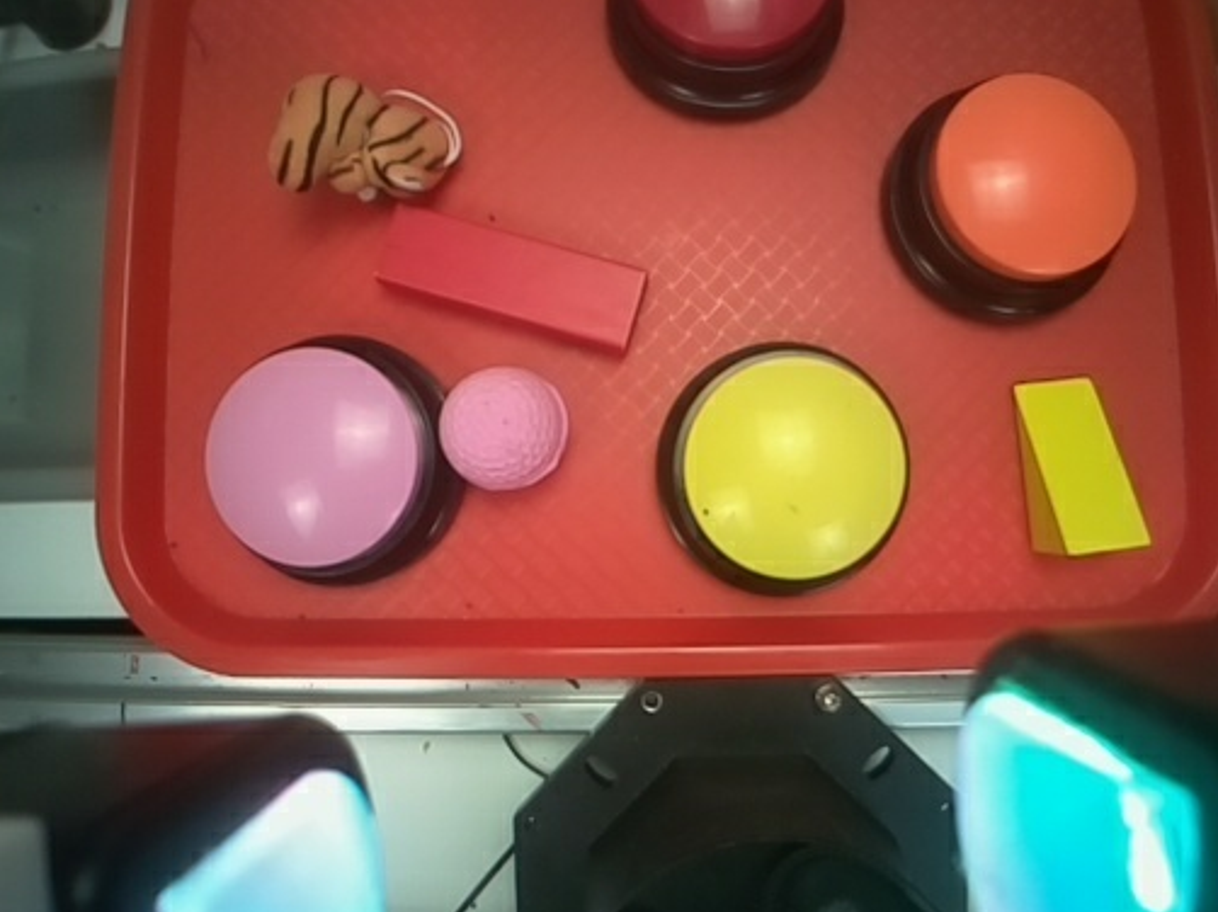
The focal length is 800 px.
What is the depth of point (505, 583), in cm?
28.0
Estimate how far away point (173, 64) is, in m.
0.282
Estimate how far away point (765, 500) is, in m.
0.250
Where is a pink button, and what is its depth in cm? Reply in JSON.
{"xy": [326, 459], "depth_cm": 24.5}
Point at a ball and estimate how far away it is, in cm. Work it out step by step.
Position in the image: (505, 428)
Opposite edges: (440, 429), (568, 429)
Size in pixels = 568 - 440 = 128 px
Actual size ≈ 4.0 cm
Depth = focal length × actual size / size in pixels = 800 × 4.0 / 128 = 25.0 cm
